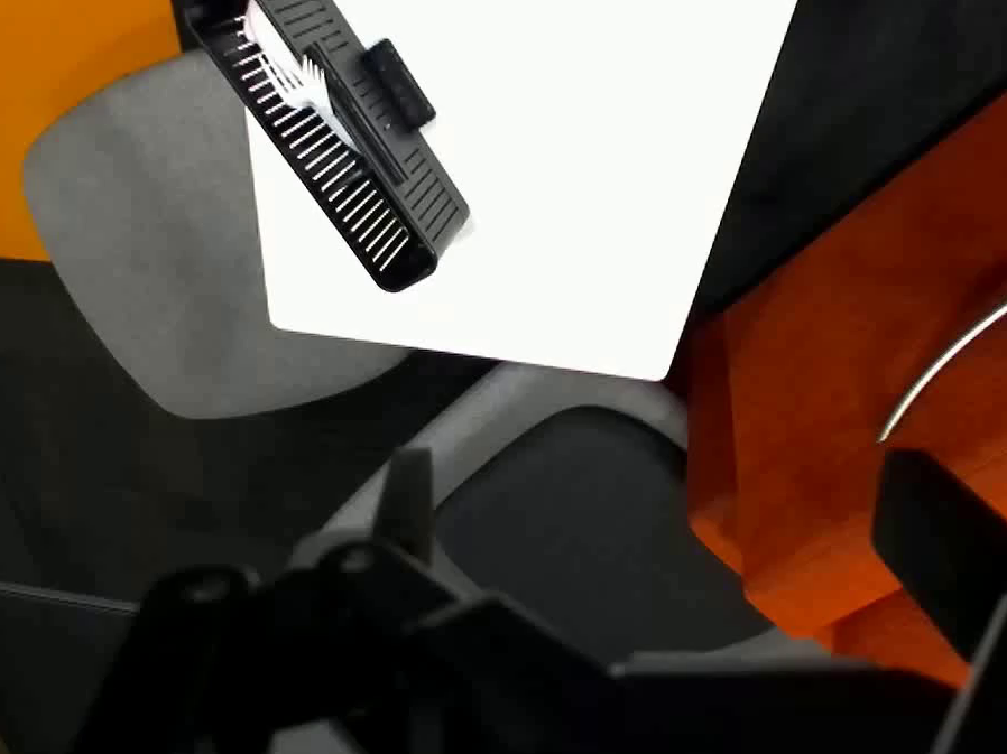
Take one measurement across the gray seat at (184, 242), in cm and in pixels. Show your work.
Real size ≈ 48.7 cm
Opposite edges: (88, 98), (292, 404)
Apparent size = √((292 − 88)² + (404 − 98)²) = 368 px
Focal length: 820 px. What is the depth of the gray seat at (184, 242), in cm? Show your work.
Depth = focal length × real size ÷ apparent size = 820 × 48.7 ÷ 368 = 108.5 cm
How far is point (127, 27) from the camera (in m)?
1.44
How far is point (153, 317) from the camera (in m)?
1.21
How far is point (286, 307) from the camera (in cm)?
85.3
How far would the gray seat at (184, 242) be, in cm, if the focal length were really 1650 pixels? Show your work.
Depth = focal length × real size ÷ apparent size = 1650 × 48.7 ÷ 368 = 218.4 cm
